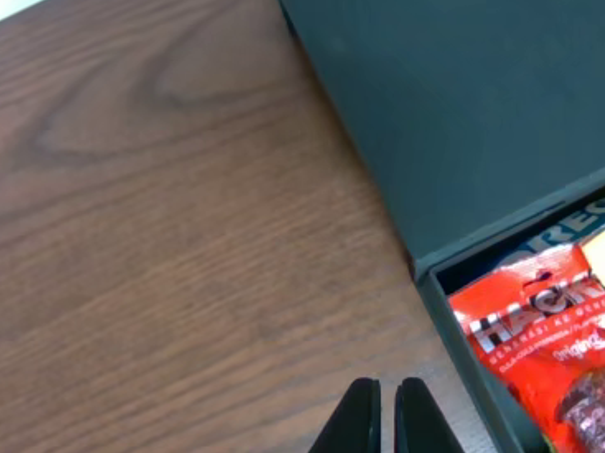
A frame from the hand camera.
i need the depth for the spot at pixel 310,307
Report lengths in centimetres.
Roughly 33.7 centimetres.
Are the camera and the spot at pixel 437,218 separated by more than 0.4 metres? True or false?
false
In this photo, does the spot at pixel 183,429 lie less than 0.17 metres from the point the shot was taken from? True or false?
false
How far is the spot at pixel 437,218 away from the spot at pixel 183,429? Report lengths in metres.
Roughly 0.204 metres.
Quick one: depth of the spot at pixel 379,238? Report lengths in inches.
Looks like 13.2 inches.
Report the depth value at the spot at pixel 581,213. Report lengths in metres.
The depth is 0.285 metres.
